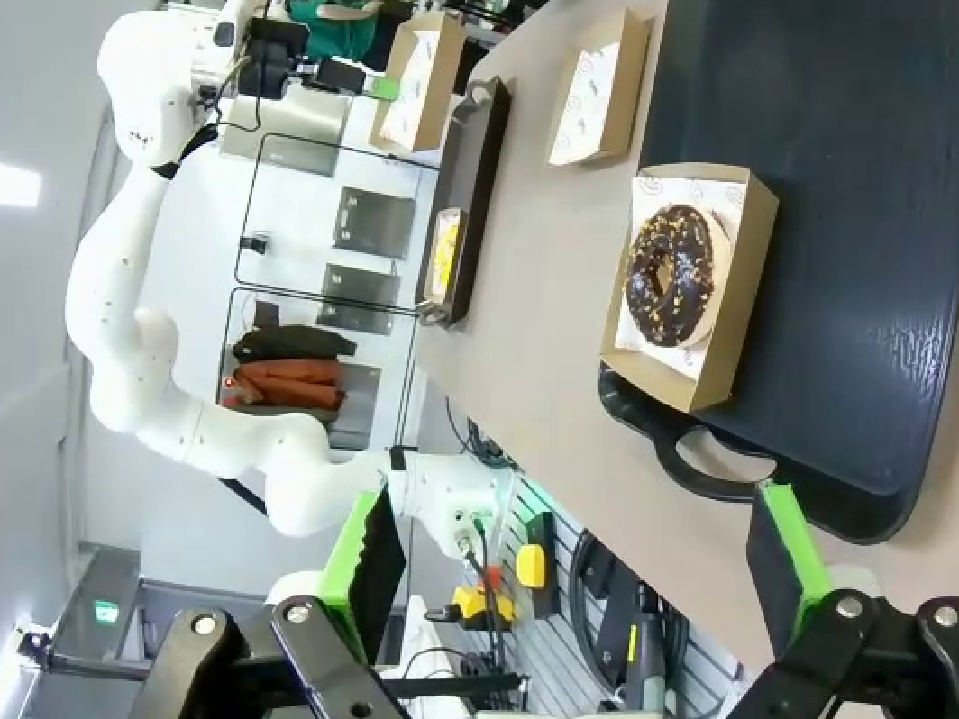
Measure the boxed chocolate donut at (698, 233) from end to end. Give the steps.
Physical size ≈ 15.0 cm
Edges: (658, 398), (712, 164)
Size in pixels = √((712 - 658)² + (398 - 164)²) = 240 px
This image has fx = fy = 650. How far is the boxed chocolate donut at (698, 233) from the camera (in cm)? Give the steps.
Depth = focal length · physical size / size in pixels = 650 · 15.0 / 240 = 40.6 cm
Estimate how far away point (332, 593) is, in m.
0.099
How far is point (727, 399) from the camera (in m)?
0.390
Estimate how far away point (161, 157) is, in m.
0.595
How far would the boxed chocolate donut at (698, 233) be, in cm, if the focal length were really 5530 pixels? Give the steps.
Depth = focal length · physical size / size in pixels = 5530 · 15.0 / 240 = 345.6 cm
